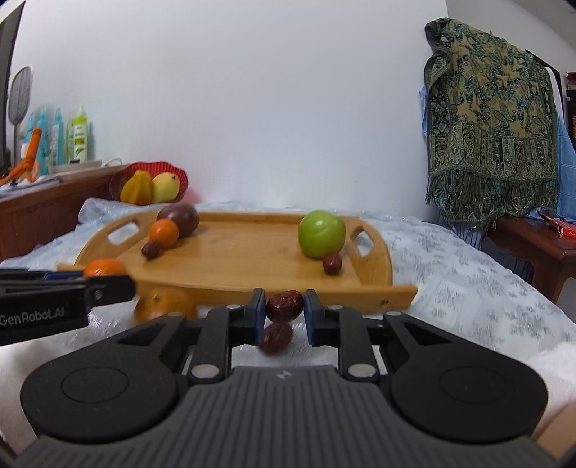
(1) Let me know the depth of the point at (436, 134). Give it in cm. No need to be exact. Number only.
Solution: 67
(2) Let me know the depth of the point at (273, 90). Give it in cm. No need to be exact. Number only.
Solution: 70
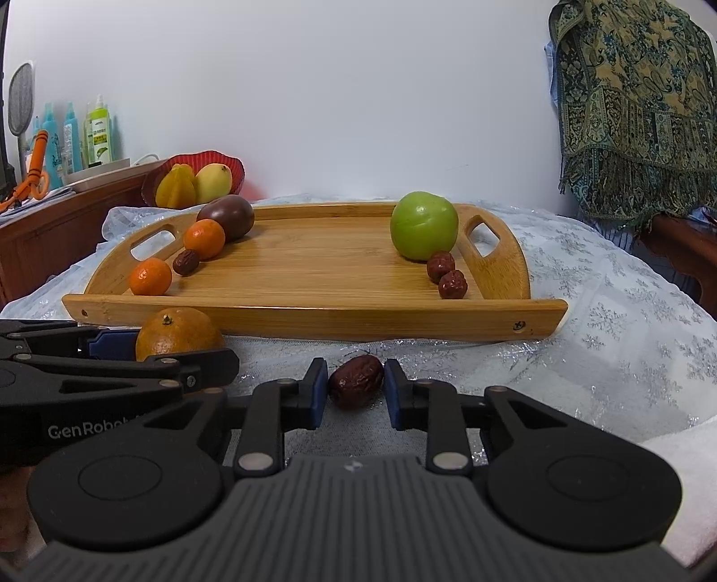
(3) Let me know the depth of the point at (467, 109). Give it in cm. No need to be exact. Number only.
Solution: 62
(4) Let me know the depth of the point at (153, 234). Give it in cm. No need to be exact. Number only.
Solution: 33
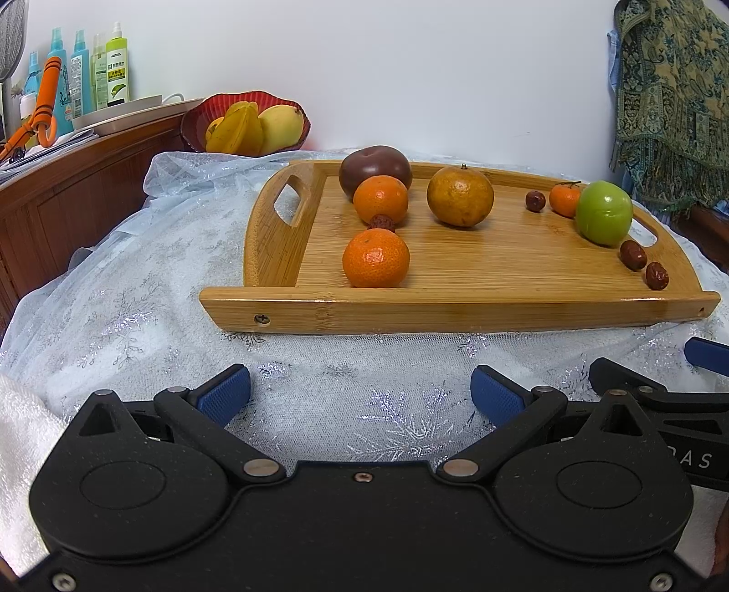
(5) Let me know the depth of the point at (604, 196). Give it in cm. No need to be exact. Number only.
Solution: 24
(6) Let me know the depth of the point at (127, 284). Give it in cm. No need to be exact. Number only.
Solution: 22
